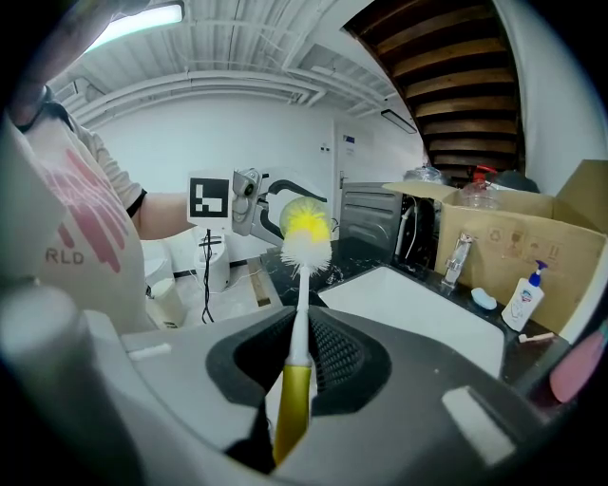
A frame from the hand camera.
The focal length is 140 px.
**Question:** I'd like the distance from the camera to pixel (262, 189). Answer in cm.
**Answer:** 21.3 cm

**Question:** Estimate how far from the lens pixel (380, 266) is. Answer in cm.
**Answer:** 47.1 cm

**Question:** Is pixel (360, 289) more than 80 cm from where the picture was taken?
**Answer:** no

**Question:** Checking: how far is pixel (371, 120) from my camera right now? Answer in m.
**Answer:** 2.304 m

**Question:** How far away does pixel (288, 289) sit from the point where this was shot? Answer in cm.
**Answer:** 36.4 cm

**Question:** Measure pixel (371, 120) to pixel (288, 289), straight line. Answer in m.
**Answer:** 3.505 m

